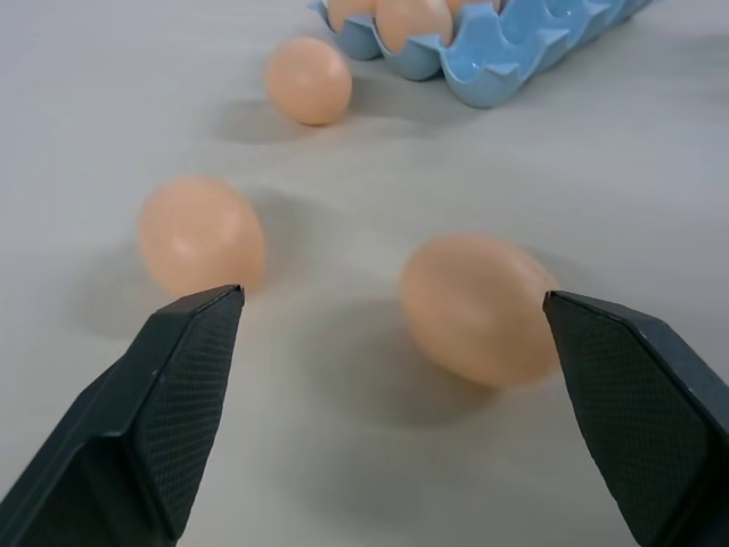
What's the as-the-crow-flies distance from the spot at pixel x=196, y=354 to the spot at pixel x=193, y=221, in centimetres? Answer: 7.4cm
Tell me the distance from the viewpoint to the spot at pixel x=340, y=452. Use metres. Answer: 0.110m
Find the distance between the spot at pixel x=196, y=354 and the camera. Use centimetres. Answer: 7.5cm
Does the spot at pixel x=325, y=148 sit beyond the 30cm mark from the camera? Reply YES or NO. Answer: NO
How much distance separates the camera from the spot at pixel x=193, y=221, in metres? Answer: 0.138m
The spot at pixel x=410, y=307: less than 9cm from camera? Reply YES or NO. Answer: NO
